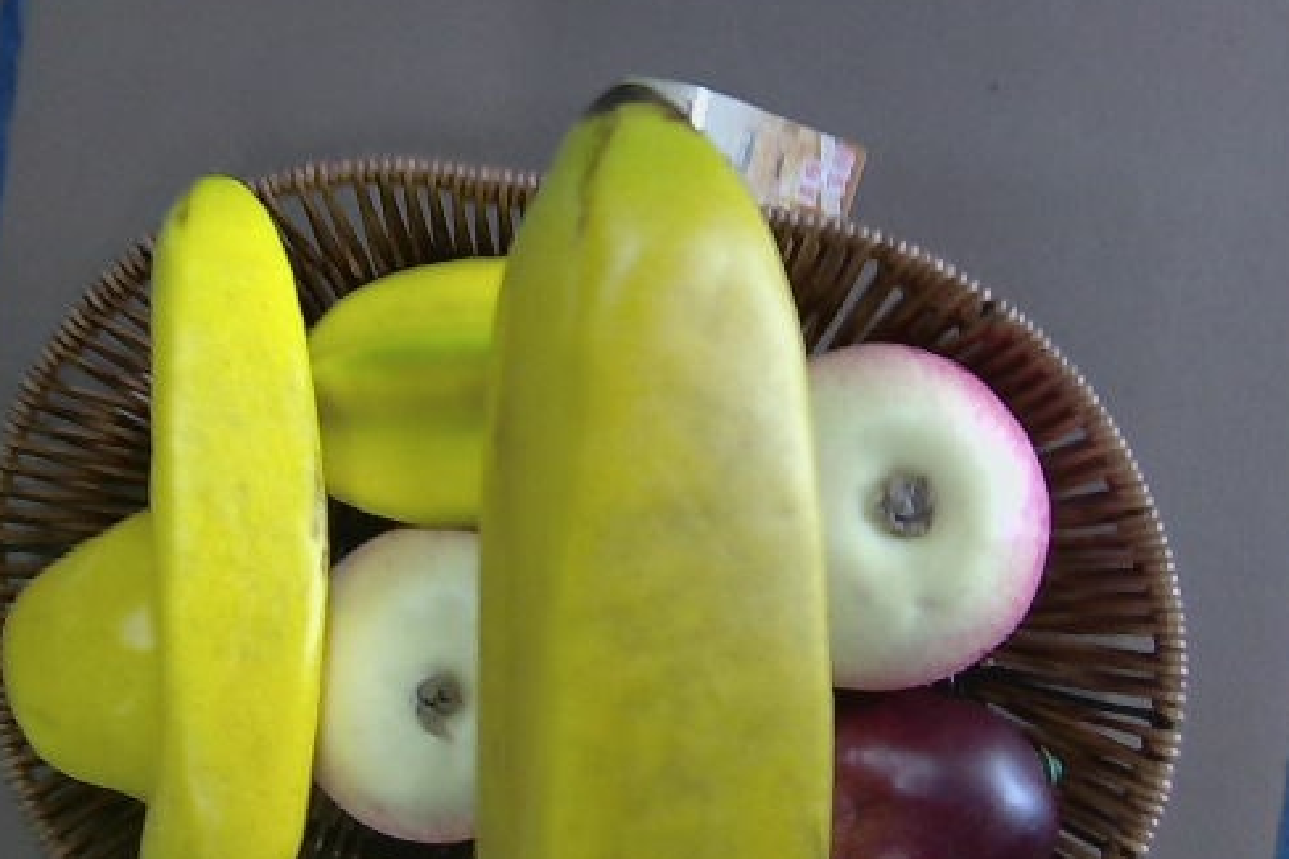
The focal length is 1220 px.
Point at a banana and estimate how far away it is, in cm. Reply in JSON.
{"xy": [651, 569], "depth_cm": 11.2}
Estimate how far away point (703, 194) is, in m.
0.121
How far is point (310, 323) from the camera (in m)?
0.336
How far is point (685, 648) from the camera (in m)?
0.112
